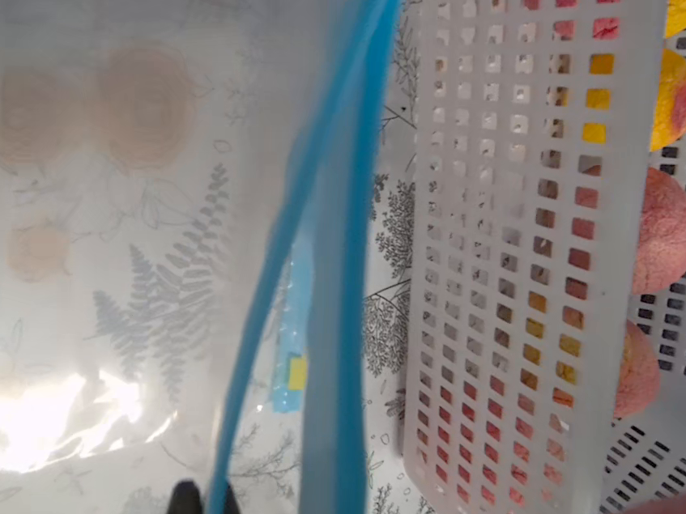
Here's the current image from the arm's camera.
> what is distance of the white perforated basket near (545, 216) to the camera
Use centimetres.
The estimated depth of the white perforated basket near (545, 216) from the camera is 23.5 cm.
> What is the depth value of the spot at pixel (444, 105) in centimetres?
In this image, the depth of the spot at pixel (444, 105) is roughly 26.4 cm.
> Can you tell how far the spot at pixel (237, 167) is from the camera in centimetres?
The camera's distance to the spot at pixel (237, 167) comes out to 20.8 cm.
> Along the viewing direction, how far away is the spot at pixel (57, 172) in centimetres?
The distance between the lens and the spot at pixel (57, 172) is 15.3 cm.
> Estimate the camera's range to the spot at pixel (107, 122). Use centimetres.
The camera is separated from the spot at pixel (107, 122) by 16.2 cm.
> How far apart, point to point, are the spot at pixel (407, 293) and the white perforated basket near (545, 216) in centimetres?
The actual distance between the spot at pixel (407, 293) and the white perforated basket near (545, 216) is close to 9.8 cm.
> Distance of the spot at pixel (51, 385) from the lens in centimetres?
The spot at pixel (51, 385) sits 16.9 cm from the camera.
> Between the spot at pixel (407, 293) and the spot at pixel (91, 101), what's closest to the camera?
Of the spot at pixel (407, 293) and the spot at pixel (91, 101), the shallower in depth is the spot at pixel (91, 101).
